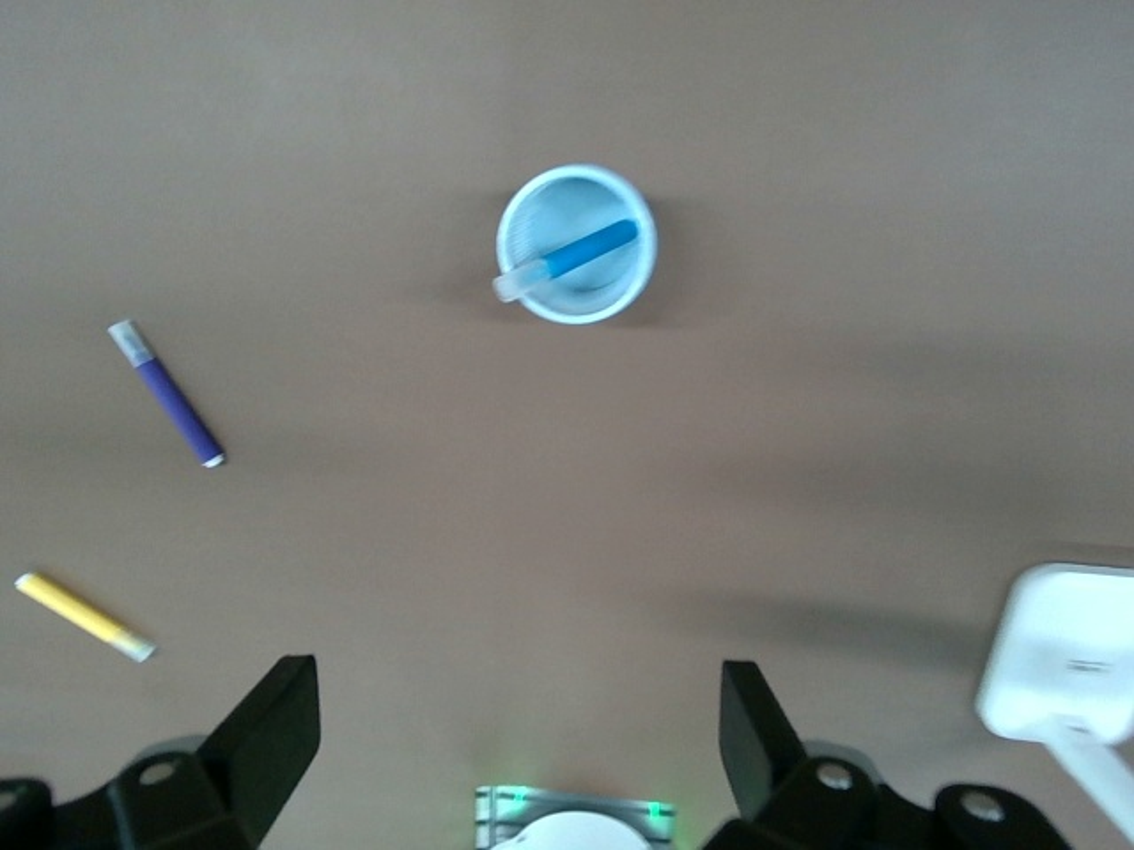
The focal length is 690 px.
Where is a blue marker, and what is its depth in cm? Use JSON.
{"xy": [585, 257], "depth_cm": 43.8}
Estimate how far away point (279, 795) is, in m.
0.13
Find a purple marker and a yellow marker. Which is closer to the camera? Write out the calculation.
Purple marker: pixel (174, 395), depth ≈ 55.2 cm
Yellow marker: pixel (78, 615), depth ≈ 63.6 cm
Compare the depths: 55.2 < 63.6
Closer to the camera: purple marker
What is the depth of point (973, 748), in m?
0.62
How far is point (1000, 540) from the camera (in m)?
0.54
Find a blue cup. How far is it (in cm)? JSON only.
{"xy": [574, 305], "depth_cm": 44.1}
